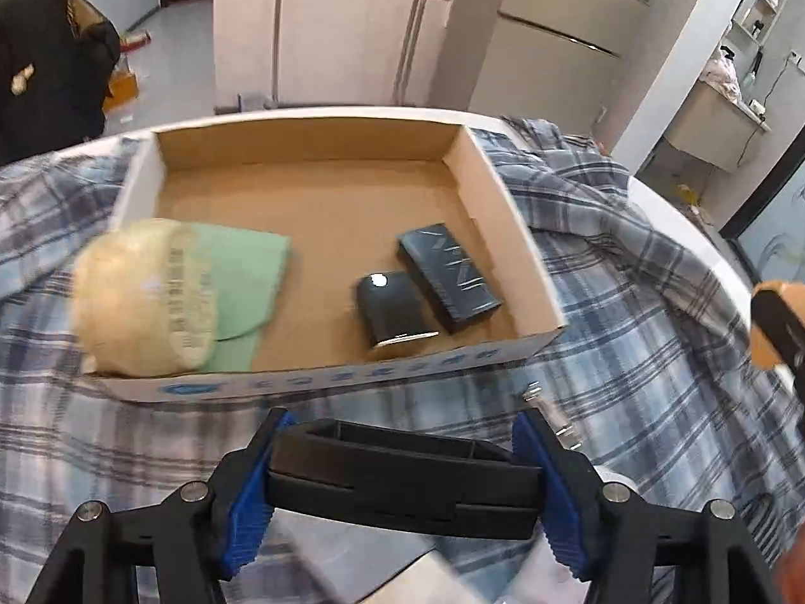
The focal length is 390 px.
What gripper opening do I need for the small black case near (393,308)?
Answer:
The small black case near (393,308) measures 3.5 centimeters across.
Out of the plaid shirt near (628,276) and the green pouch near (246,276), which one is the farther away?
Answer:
In this photo, of the plaid shirt near (628,276) and the green pouch near (246,276), the more distant one is the plaid shirt.
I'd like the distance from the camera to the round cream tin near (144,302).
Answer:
Along the camera's viewing axis, the round cream tin near (144,302) is 12.4 centimeters out.
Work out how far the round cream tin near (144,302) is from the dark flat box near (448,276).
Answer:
The segment joining the round cream tin near (144,302) and the dark flat box near (448,276) has a length of 16.2 centimeters.
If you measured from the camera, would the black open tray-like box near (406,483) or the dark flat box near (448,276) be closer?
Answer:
For the black open tray-like box near (406,483) versus the dark flat box near (448,276), closer to the camera is the black open tray-like box.
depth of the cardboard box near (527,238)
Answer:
The z-distance from the camera to the cardboard box near (527,238) is 22.6 centimeters.
